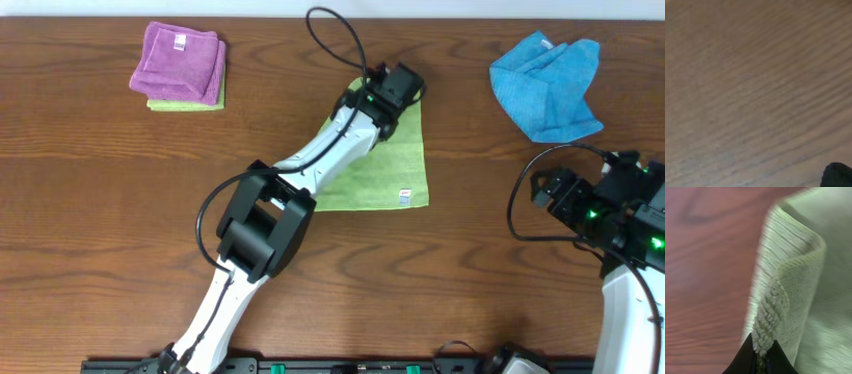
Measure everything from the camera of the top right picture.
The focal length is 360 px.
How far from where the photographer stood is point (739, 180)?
10.30 inches

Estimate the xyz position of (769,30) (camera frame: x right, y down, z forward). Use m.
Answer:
(0.007, -0.044, 0.261)

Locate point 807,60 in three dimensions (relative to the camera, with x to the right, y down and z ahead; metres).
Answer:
(0.031, -0.023, 0.256)

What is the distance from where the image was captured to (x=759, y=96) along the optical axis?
261 mm

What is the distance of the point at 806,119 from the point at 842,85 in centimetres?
3.2

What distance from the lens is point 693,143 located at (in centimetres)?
26.8

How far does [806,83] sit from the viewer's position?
10.08 inches

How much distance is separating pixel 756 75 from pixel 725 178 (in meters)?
0.076

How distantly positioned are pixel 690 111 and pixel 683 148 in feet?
0.094

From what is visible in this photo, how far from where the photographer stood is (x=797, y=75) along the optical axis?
0.257 metres

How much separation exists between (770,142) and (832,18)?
0.303 feet

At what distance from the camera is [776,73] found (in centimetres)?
26.0

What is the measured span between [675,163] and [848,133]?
0.120m

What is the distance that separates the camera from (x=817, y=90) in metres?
0.255

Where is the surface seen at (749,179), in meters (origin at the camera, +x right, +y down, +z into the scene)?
(-0.008, 0.059, 0.260)

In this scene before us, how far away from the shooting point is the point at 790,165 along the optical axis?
0.841ft

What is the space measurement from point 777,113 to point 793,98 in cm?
1.5

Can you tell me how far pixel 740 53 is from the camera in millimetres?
264
